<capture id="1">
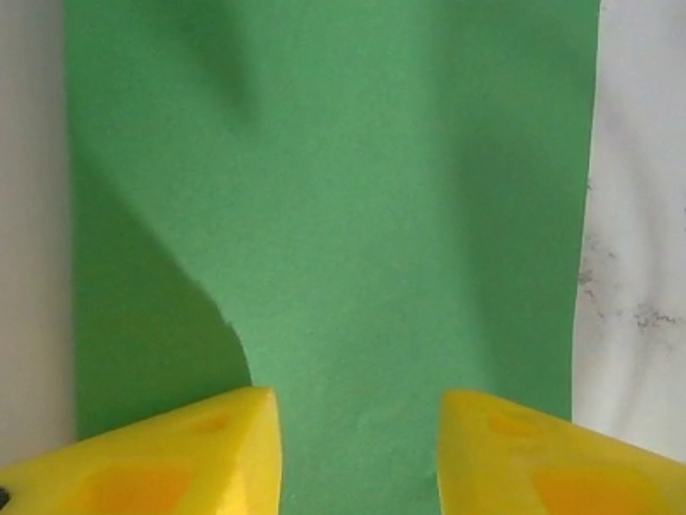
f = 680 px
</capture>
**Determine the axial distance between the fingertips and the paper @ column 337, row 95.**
2.1 centimetres

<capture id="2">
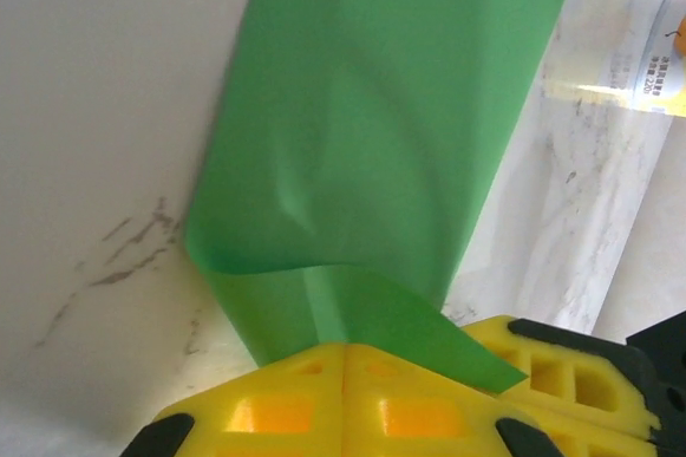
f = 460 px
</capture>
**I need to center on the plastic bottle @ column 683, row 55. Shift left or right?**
right

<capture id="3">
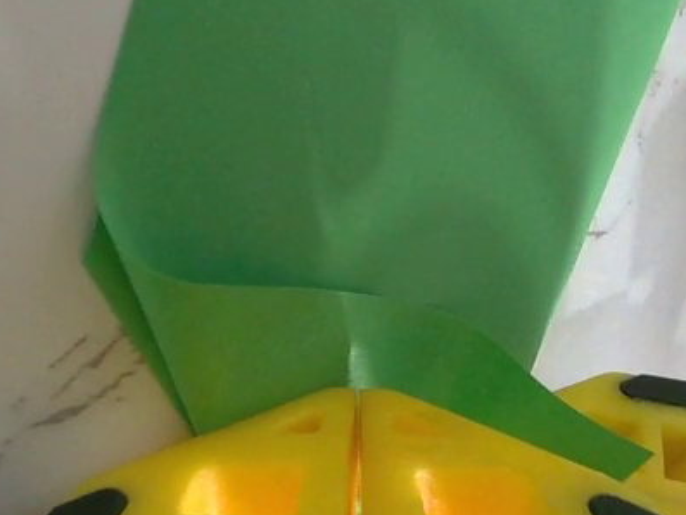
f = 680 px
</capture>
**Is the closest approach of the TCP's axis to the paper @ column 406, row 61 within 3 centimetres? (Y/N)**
N

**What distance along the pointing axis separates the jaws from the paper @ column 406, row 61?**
1.3 centimetres

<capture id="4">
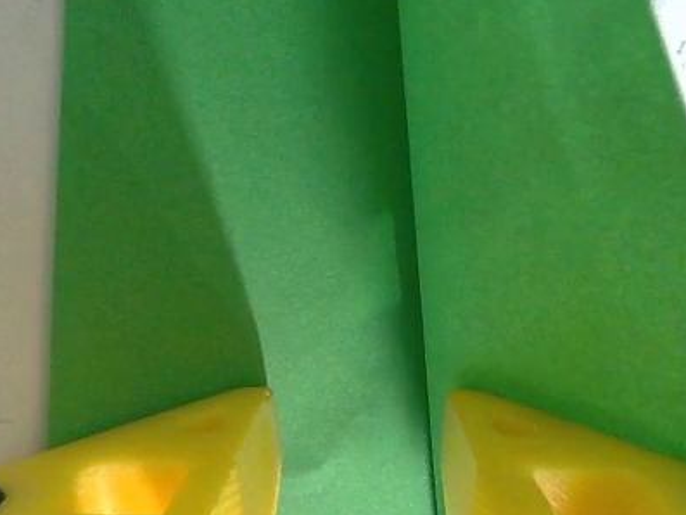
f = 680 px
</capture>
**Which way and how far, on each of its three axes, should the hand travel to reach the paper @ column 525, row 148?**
1.8 centimetres right, 4.3 centimetres up, 0.1 centimetres back

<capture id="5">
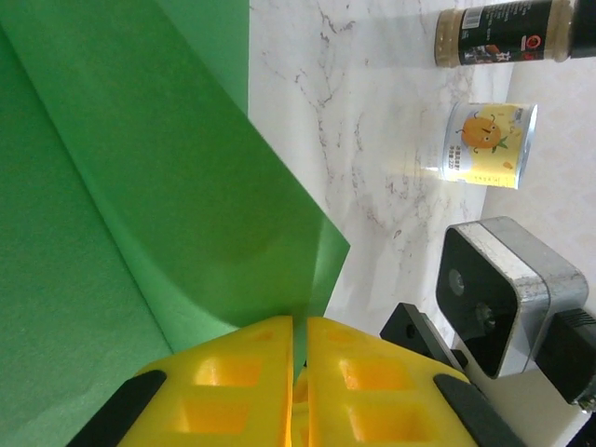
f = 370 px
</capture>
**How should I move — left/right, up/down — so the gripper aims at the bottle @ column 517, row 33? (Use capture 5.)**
13.3 centimetres right, 6.4 centimetres up

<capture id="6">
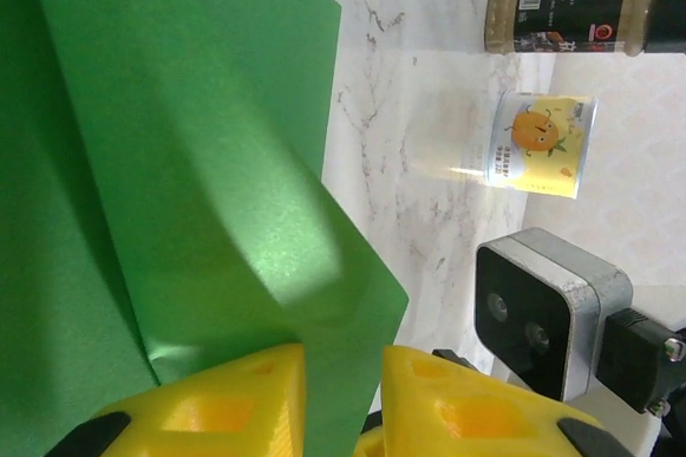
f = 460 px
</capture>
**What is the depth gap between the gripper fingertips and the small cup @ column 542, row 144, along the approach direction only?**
23.7 centimetres

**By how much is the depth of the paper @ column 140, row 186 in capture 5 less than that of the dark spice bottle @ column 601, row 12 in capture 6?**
15.6 centimetres

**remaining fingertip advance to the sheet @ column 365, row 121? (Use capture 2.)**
1.7 centimetres

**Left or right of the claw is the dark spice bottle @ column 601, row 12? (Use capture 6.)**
right

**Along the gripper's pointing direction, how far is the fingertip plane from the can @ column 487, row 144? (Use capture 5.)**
23.1 centimetres

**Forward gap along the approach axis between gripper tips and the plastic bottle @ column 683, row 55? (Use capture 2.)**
21.8 centimetres

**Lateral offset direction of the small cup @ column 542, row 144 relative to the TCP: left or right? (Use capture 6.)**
right

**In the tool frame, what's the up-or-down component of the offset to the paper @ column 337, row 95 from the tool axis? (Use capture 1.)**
4.1 centimetres up

